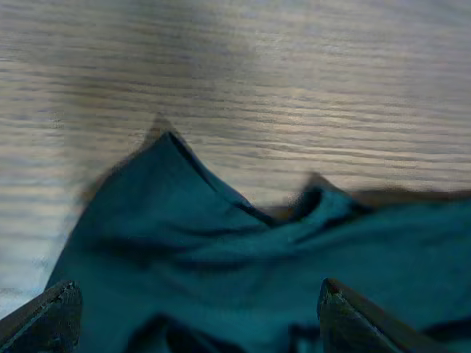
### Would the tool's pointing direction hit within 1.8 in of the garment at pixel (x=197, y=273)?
No

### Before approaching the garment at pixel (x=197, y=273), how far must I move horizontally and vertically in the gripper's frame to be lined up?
Right by 3 mm, down by 69 mm

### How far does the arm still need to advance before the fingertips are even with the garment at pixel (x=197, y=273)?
86 mm

